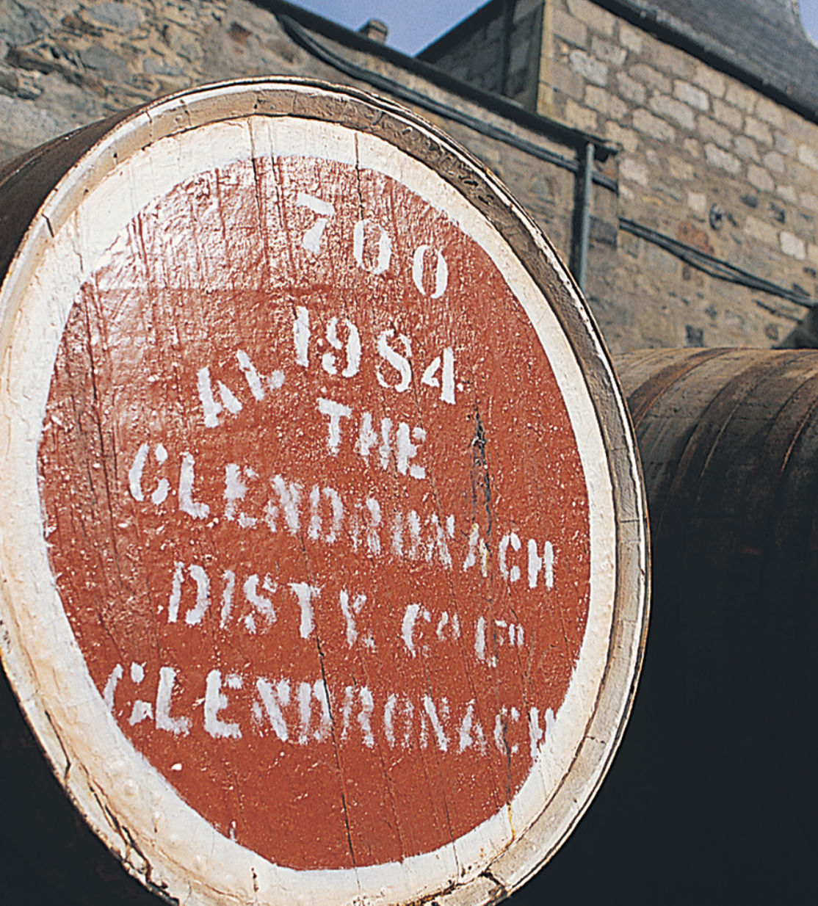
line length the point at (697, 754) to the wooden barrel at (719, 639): 0.18 m
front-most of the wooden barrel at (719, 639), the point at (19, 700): The point at (19, 700)
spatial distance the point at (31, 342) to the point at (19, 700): 0.34 m
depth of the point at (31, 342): 1.33 m
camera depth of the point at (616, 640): 1.71 m
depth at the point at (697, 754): 2.00 m
